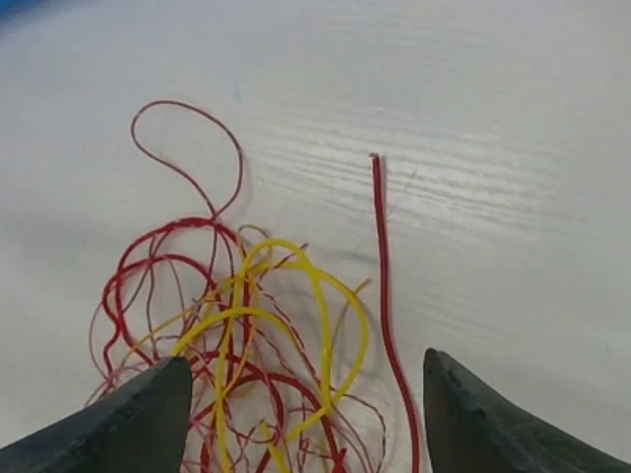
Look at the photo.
Depth estimate for pixel 538,80, please.
Answer:
Roughly 9.9 inches.
Say which is nearer to the lens: pixel 464,14 or pixel 236,52.
Answer:
Pixel 464,14.
what is distance of pixel 346,296 to the camera
Answer:
Roughly 11.1 inches.
Quick one: depth of pixel 110,181?
Answer:
Roughly 13.7 inches.
In this photo, does pixel 326,407 lie less than 7 inches from the point the shot was taken from?
Answer:
No.
How far would I have to move to get from pixel 236,52 to pixel 346,296 in a straight line?
Answer:
Roughly 5.2 inches.
